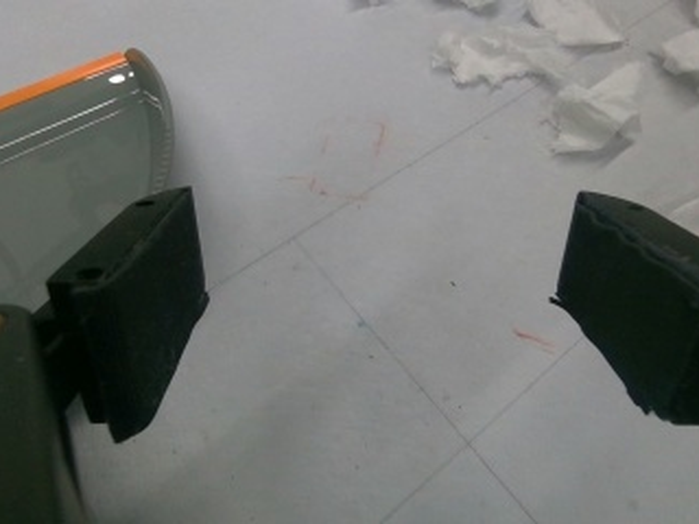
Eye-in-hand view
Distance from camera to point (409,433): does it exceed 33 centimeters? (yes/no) no
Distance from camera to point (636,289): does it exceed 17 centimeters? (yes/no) no
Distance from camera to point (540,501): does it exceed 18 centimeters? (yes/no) no
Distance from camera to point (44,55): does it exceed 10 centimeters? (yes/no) yes
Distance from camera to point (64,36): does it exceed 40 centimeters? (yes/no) no
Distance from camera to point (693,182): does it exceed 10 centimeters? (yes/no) yes
